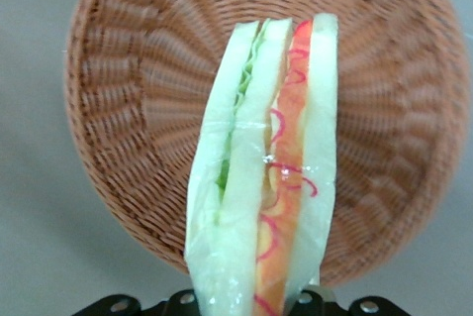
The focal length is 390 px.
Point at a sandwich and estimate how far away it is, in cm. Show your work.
Location: (261, 184)
Endpoints: (189, 180), (334, 186)
Span in pixels = sqrt((334 - 189)^2 + (186 - 180)^2) = 145 px
Real span: about 5.0 cm
Distance from the camera = focal length * real span / span in pixels = 390 * 5.0 / 145 = 13.4 cm
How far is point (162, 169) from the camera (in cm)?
34.1
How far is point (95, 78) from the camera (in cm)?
30.3
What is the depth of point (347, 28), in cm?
28.5
